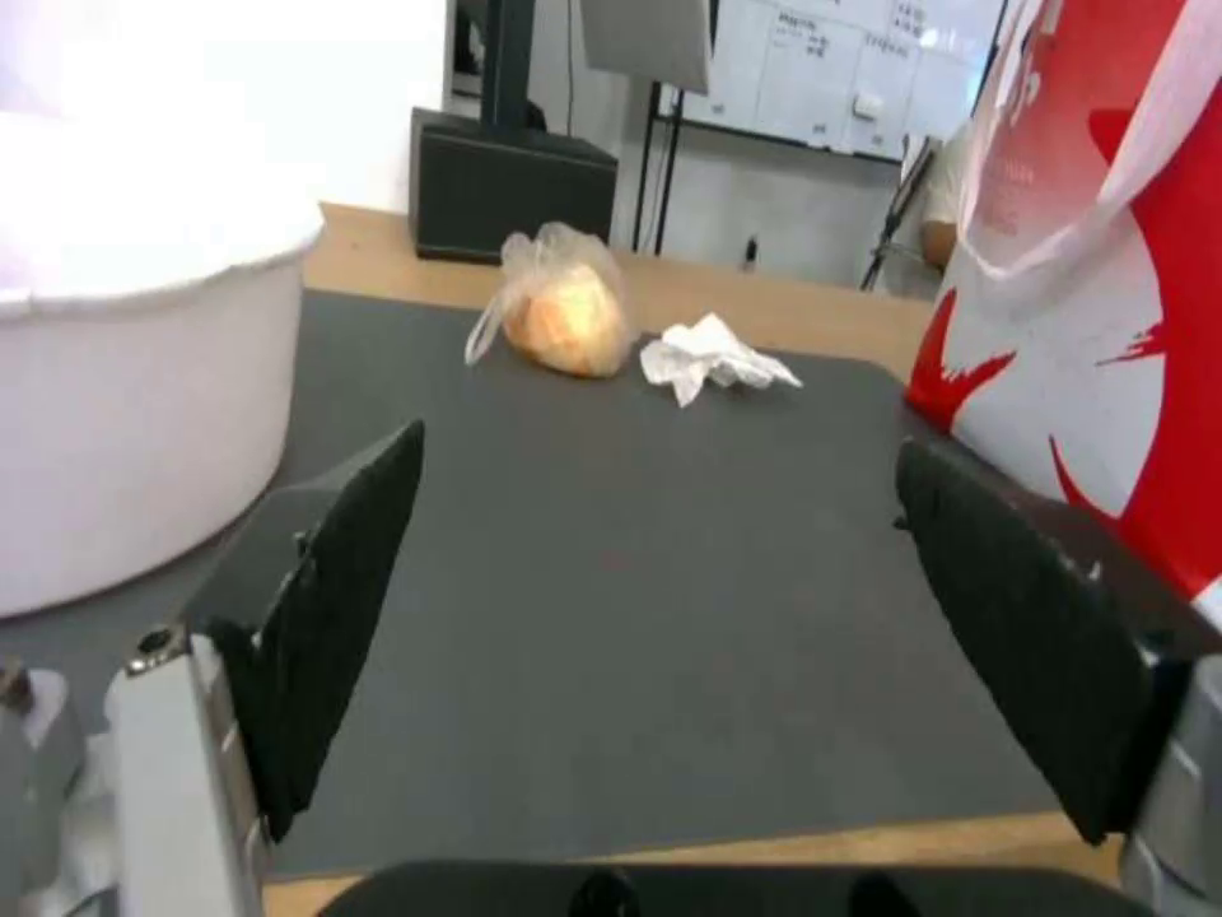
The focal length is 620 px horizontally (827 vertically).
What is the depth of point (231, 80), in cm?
66.5
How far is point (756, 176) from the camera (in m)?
3.17
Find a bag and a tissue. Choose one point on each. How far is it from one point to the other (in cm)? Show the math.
Bag: at (558, 303), depth ~ 44.1 cm
Tissue: at (702, 352), depth ~ 48.2 cm
Offset in the image plane ~ 11.1 cm
Depth offset = 48.2 - 44.1 = 4.1 cm
Straight-line distance = sqrt(offset in the image plane**2 + depth offset**2) = sqrt(11.1**2 + 4.1**2) = 11.8 cm
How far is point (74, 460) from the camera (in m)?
0.18
